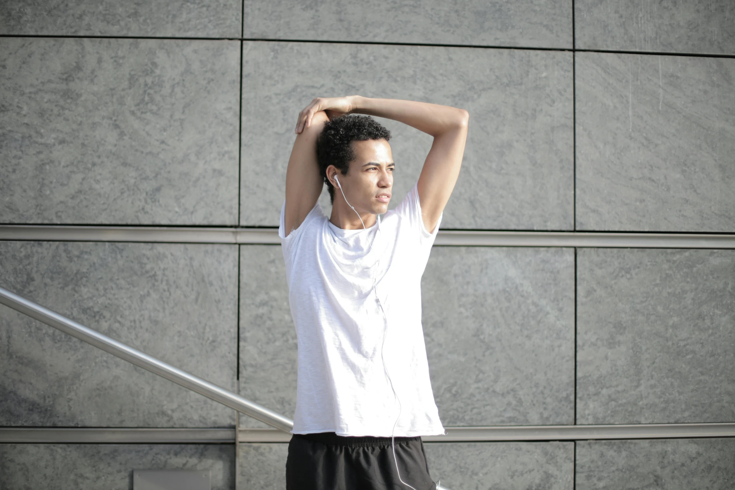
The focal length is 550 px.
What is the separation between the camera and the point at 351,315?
156cm

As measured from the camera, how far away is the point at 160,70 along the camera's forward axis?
2.74m

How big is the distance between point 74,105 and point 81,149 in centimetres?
22

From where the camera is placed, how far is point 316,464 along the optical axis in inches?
60.8

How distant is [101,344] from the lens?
2283 mm

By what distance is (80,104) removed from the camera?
8.97 feet

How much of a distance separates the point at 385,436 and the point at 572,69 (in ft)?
7.25

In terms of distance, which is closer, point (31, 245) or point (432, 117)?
point (432, 117)

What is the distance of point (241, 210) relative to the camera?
2.73 m

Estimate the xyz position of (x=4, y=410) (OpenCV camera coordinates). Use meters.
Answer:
(-1.80, 0.82, 2.71)

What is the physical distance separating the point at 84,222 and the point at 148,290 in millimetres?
466

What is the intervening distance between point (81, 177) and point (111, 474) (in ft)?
4.89

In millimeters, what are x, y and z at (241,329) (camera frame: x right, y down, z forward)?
(-628, 419, 2717)

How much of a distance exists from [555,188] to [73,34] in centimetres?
257

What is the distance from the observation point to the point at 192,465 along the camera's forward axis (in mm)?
2721

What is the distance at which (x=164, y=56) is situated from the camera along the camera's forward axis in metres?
2.74

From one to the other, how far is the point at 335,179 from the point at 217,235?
1.17 m

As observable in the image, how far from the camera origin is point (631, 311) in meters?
2.85

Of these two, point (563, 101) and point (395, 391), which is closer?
point (395, 391)

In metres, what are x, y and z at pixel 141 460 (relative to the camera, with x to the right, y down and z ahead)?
(-1.13, 1.07, 2.72)
